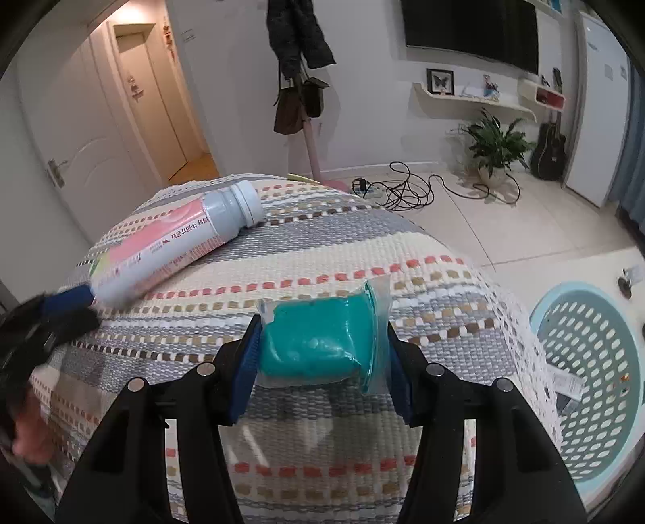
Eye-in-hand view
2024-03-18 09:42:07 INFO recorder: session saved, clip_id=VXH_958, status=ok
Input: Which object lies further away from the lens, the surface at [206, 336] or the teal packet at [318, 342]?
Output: surface at [206, 336]
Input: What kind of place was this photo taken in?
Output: It was taken indoors, in a room of a home with white walls and a light tiled floor.
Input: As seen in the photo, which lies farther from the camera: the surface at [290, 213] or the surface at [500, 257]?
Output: surface at [500, 257]
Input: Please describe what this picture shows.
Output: A black gripper reaches toward a teal item in clear wrapping, which lies near a white and pink bottle on a patterned woven cloth, with a guitar, a plant, a wall-mounted screen and a perforated basket in the room behind.
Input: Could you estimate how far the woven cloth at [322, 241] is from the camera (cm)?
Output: 19.1
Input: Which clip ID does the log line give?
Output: VXH_958
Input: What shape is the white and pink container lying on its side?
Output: It is roughly cylindrical, with a narrower cap at one end.
